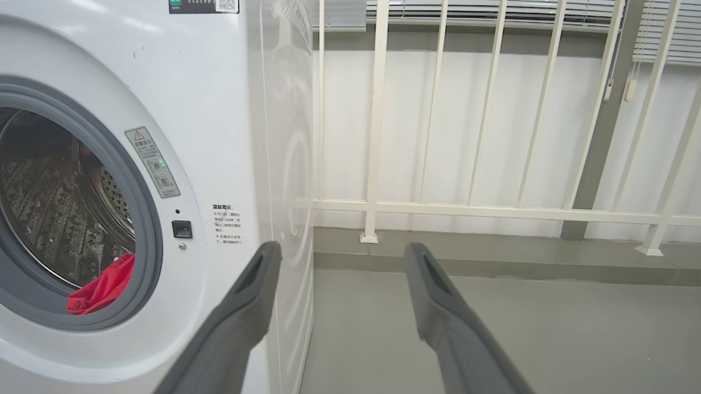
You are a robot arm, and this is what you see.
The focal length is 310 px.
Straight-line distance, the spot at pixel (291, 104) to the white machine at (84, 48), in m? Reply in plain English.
Around 0.239m, point to point.
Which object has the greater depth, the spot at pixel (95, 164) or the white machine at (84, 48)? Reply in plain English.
My answer is the spot at pixel (95, 164).
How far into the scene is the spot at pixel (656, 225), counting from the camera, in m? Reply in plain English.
Somewhere near 1.123m.
